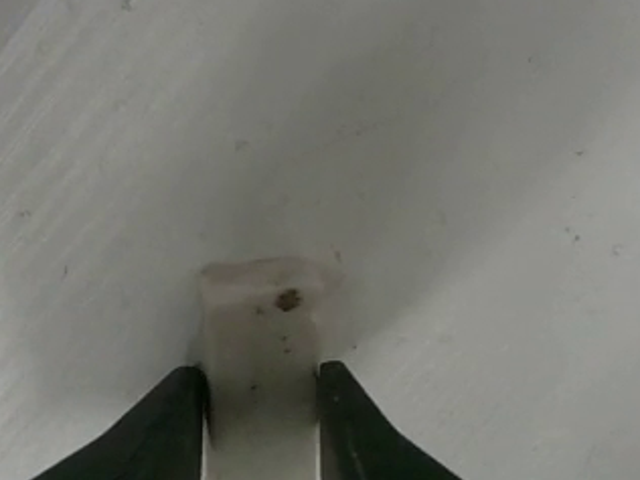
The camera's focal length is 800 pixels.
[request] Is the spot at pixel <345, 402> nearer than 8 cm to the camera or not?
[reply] no
